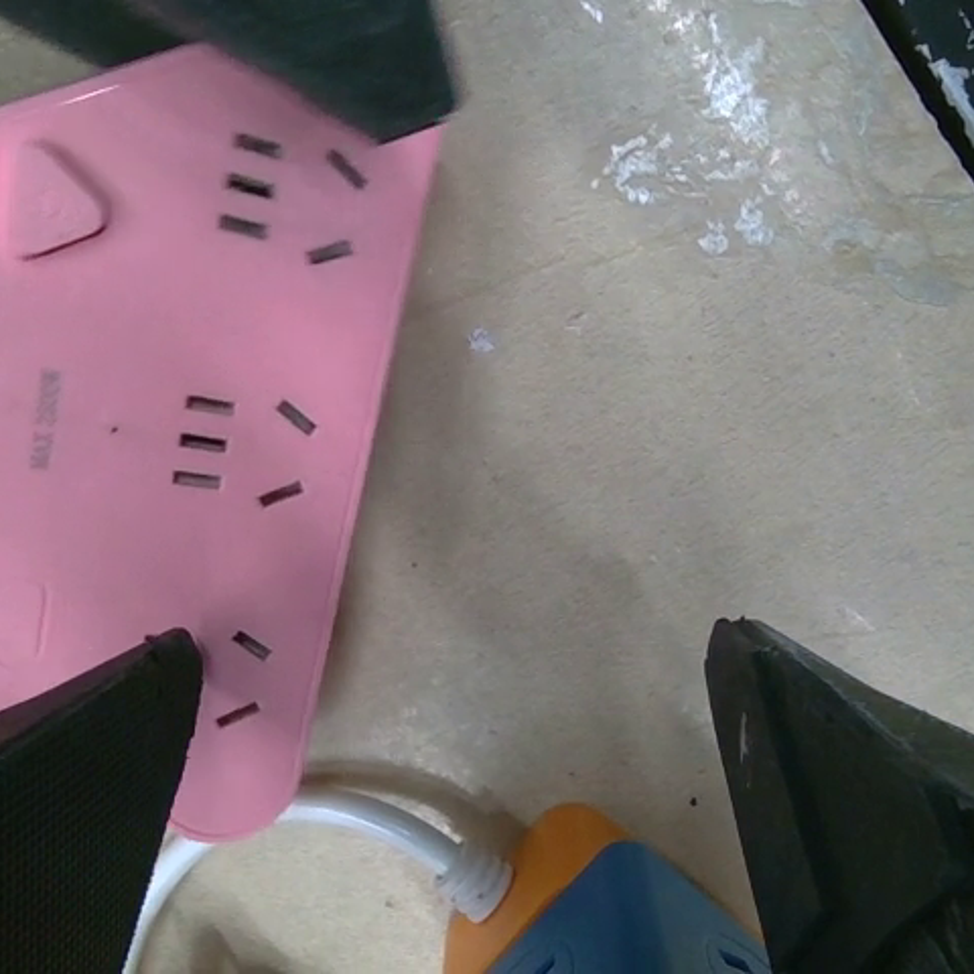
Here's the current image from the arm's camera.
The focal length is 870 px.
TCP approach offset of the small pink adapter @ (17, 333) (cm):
2
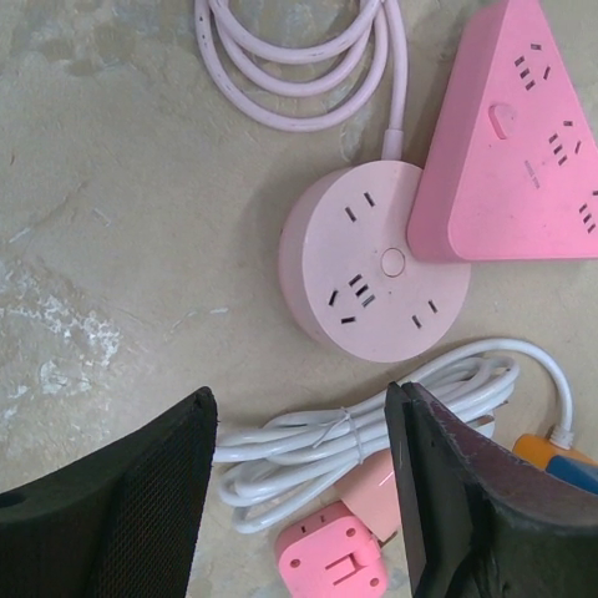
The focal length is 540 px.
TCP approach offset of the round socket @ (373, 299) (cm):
10
